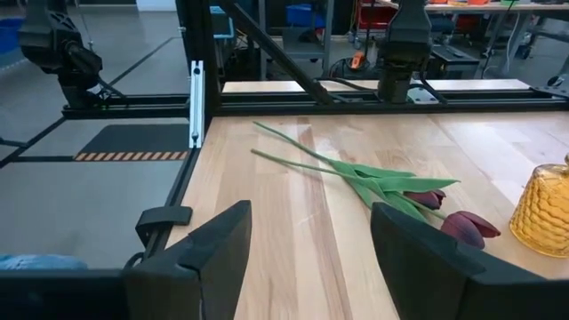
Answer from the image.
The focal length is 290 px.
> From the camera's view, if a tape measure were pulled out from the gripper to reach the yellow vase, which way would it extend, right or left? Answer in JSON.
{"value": "right"}
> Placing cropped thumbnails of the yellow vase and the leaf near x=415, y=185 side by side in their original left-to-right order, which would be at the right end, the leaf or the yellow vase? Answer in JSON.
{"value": "the yellow vase"}
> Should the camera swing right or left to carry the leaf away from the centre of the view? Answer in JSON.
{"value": "left"}
